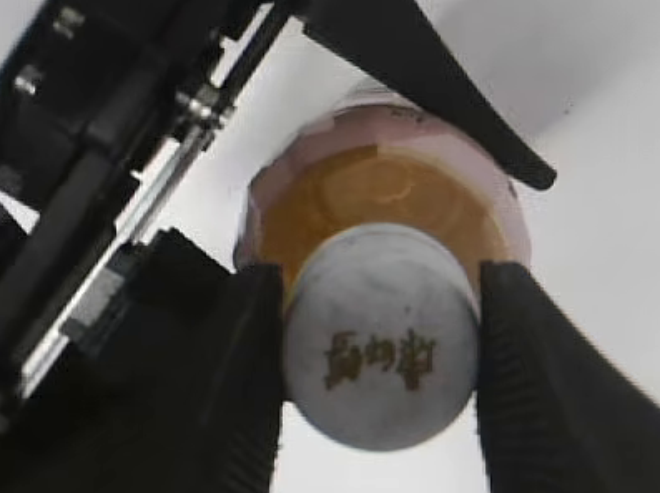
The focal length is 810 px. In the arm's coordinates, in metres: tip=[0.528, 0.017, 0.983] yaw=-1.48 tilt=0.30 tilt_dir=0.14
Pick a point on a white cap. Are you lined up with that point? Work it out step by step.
White cap: pixel (379, 352)
Spot straight below the gripper: (383, 326)
Error right in the picture ≈ 0.000 m
Error up in the picture ≈ -0.001 m
Picture right, in the arm's axes = (cos(yaw), sin(yaw)) = (cos(-1.48), sin(-1.48)) = (0.091, -0.996)
Picture up, in the arm's axes = (-sin(yaw), cos(yaw)) = (0.996, 0.091)
Move = error right × picture right + error up × picture up = 0.000 × (0.091, -0.996) + (-0.001) × (0.996, 0.091) = (-0.001, 0.000) m
Target = tip + move = (0.528, 0.017) + (-0.001, 0.000) = (0.527, 0.017) m
Length of the move = √((-0.001)² + 0.000²) = 0.001 m
Lined up (within 0.02 m)? 0.001 < 0.02, so yes
